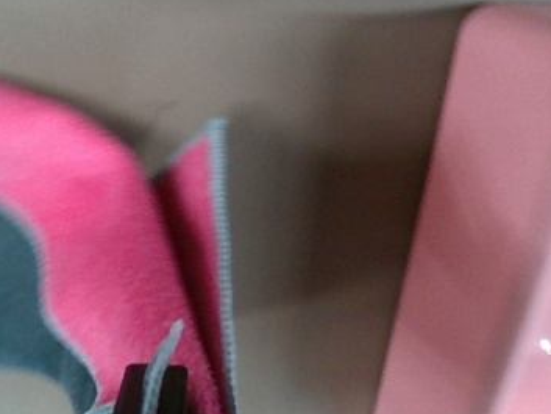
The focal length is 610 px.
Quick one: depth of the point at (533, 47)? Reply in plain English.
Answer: It's about 204 mm away.
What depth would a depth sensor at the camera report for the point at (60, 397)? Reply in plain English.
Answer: 317 mm, roughly.
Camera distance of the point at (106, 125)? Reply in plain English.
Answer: Estimated at 245 mm.
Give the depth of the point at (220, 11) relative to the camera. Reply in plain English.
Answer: Roughly 231 mm from the viewpoint.
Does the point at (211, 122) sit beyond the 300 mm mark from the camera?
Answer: no
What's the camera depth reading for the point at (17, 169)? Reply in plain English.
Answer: About 236 mm from the camera.
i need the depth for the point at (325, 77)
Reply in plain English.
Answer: 255 mm.
